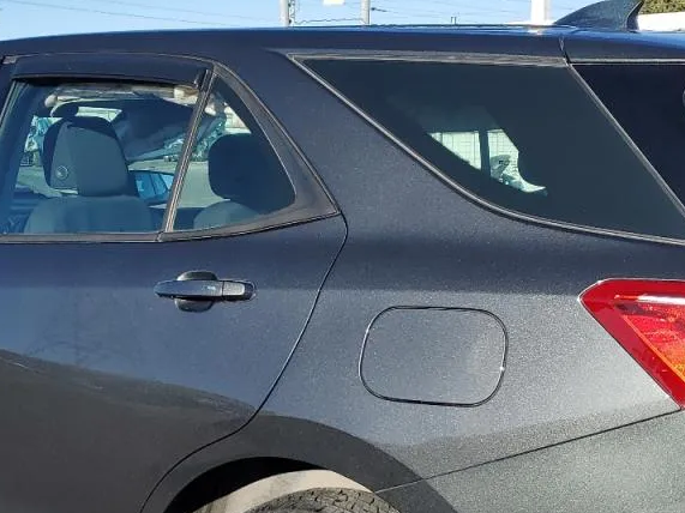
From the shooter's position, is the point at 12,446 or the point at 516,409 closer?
the point at 516,409

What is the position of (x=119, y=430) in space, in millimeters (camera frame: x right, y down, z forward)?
(-501, 392, 2747)

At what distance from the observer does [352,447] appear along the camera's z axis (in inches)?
95.1

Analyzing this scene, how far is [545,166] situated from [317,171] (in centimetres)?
49

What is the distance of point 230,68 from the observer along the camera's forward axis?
2883 millimetres

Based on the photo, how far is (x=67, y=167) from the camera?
322cm

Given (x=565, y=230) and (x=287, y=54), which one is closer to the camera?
(x=565, y=230)

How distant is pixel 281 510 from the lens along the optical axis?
8.35 feet

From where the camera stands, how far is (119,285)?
2808 millimetres

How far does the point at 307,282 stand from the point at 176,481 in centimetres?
54

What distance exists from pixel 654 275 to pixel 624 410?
253 millimetres

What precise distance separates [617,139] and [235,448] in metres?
0.98

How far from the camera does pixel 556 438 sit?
2.24m

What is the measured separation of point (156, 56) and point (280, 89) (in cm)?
42

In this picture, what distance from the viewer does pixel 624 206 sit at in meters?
2.37

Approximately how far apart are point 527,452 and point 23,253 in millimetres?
1416

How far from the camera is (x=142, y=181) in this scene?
9.92 ft

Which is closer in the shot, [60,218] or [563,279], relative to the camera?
[563,279]

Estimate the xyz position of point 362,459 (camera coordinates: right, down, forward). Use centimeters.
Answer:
(4, 40, 241)

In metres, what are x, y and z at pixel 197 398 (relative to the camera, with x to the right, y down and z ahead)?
(-0.31, 0.30, 2.62)

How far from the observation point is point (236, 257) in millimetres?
2689
